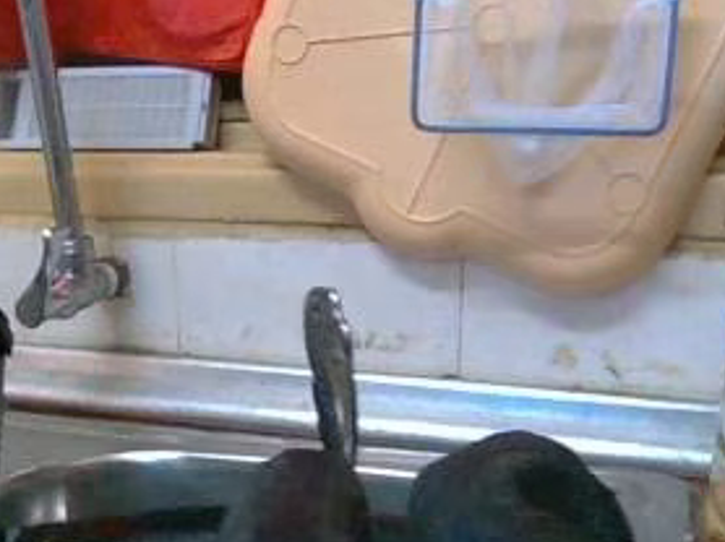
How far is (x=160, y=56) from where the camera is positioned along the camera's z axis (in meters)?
0.696

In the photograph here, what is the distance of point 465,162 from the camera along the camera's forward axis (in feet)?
1.937

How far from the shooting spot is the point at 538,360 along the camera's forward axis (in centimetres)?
61.0

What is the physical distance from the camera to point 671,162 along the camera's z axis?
559 millimetres

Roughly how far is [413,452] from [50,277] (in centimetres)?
24.0

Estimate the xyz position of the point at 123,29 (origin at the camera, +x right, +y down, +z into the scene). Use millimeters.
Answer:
(-158, -158, 701)

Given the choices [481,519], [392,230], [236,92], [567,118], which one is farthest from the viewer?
[236,92]

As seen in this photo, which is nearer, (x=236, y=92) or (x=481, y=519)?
(x=481, y=519)

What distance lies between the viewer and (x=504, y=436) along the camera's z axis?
0.095 meters

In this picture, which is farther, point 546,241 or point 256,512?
point 546,241

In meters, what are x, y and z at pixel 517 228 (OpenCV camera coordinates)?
(0.084, -0.023, 0.584)

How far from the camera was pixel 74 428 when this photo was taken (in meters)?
0.636

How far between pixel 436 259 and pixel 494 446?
0.527 metres

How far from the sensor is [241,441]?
23.96 inches

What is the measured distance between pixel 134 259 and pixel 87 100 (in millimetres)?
118

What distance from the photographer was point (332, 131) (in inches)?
24.51

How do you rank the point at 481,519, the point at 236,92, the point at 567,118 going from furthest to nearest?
the point at 236,92 > the point at 567,118 > the point at 481,519

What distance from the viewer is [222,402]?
2.111 ft

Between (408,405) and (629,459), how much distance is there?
13.1 centimetres

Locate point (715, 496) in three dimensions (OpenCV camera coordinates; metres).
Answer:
(0.162, 0.104, 0.482)

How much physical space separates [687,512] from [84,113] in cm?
46.5

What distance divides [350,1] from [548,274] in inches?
7.46
